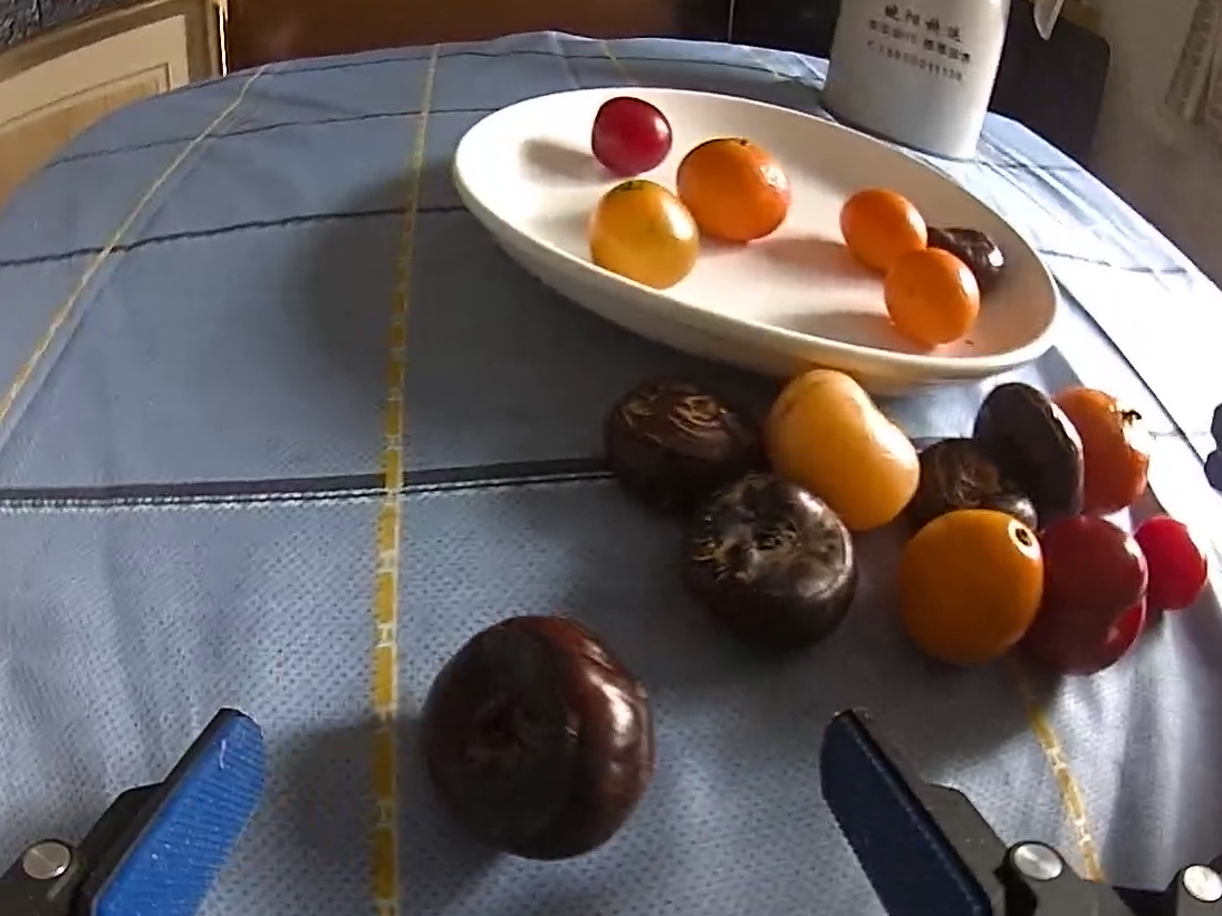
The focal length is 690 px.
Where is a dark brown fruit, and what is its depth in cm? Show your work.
Location: (539, 731)
Edge pixels: (454, 655), (622, 822)
Apparent size = sqrt((622 - 454)^2 + (822 - 655)^2) = 237 px
Physical size: about 3.9 cm
Distance = focal length * physical size / apparent size = 690 * 3.9 / 237 = 11.4 cm
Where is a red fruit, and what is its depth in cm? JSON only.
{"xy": [633, 137], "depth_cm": 27.5}
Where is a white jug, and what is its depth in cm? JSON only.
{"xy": [942, 67], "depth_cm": 36.4}
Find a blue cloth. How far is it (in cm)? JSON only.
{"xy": [87, 520], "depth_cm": 16.8}
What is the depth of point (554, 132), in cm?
29.7
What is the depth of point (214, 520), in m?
0.171
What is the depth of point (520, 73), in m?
0.456
